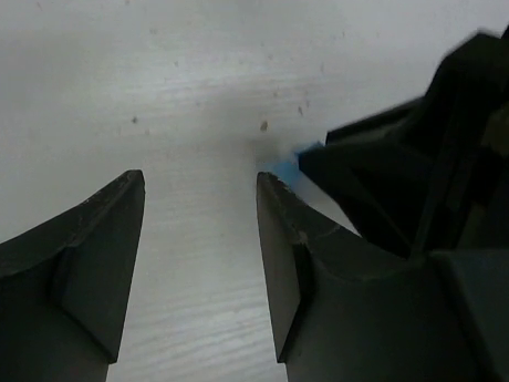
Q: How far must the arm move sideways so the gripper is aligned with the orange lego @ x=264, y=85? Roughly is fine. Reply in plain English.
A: I don't see any orange lego in this image.
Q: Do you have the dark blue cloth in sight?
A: Nope
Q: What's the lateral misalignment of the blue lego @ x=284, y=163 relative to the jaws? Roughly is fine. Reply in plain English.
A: I'd say 4 centimeters right.
